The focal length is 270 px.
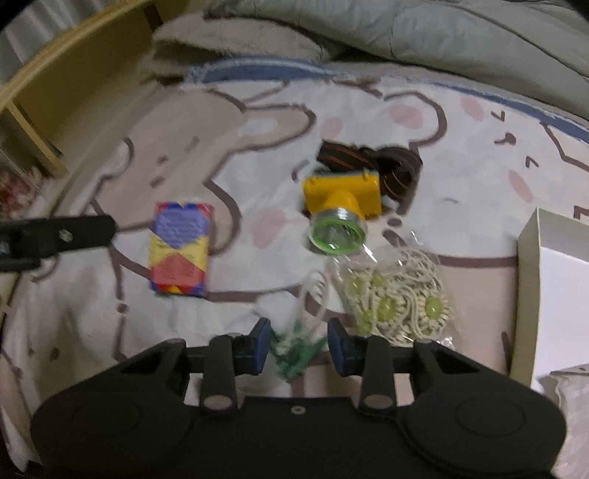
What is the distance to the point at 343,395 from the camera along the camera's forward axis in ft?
0.598

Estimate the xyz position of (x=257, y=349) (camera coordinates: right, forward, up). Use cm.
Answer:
(-1.7, 10.1, -3.6)

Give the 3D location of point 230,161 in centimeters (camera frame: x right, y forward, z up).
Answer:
(-9.5, 35.1, 12.9)

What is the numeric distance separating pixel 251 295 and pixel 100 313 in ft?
0.637

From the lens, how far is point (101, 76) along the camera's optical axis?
559mm

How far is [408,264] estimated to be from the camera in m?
0.201

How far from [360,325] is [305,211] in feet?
0.454

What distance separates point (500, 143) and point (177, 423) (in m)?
0.399

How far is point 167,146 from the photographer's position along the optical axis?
1.283 ft

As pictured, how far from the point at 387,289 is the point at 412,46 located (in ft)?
1.647

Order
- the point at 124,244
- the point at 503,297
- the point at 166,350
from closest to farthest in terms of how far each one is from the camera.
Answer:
the point at 166,350 < the point at 503,297 < the point at 124,244

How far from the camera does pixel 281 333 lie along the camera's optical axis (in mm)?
188

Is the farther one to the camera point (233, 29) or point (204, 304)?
point (233, 29)

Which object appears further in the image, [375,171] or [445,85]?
[445,85]

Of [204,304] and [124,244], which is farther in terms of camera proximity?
[124,244]

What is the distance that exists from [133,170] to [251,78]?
274 mm

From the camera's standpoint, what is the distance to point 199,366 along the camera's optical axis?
0.088m

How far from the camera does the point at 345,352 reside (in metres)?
0.096

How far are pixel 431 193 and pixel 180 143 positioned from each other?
37.6 cm

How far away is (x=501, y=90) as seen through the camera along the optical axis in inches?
13.81

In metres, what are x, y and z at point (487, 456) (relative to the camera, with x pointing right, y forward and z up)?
(0.035, 0.032, -0.038)

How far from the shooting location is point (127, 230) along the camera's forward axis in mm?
307

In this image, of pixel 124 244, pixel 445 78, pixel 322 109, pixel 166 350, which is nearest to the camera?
pixel 166 350
